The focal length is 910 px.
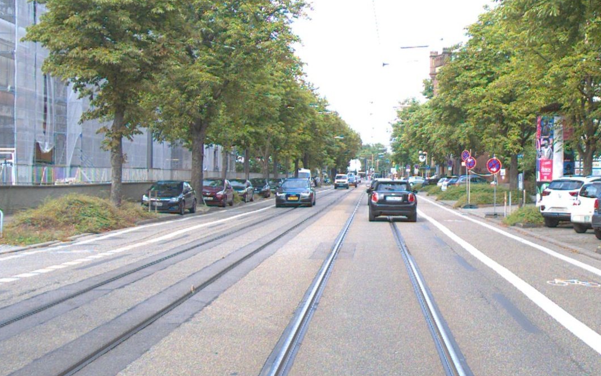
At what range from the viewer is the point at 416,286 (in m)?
12.8

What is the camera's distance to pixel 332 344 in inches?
329

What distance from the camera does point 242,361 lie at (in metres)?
7.53

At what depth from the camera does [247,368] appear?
24.3 feet

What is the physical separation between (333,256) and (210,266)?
2.89 meters

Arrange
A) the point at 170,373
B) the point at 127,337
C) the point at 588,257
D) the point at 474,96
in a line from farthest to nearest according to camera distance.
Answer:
the point at 474,96, the point at 588,257, the point at 127,337, the point at 170,373

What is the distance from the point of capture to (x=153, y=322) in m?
9.91

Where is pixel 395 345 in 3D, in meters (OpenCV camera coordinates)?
(0.86, 1.36, 8.19)

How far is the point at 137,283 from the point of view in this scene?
1331cm

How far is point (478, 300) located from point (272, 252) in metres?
7.62

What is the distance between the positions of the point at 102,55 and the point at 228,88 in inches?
627

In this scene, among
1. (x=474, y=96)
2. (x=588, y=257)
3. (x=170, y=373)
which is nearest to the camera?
(x=170, y=373)

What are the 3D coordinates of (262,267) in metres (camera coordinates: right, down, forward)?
(-0.63, 1.26, 15.32)

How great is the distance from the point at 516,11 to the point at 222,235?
9.38 m

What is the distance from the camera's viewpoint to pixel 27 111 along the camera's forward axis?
181ft

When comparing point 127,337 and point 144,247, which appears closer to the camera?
point 127,337

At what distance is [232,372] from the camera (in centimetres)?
715

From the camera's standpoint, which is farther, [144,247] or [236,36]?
[236,36]

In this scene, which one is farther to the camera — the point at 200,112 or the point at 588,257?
the point at 200,112

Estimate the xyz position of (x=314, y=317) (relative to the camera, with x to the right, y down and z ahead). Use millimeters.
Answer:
(151, 1346, 10017)

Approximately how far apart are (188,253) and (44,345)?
9.71 meters

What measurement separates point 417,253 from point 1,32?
43.2 meters

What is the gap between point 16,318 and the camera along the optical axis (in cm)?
1015
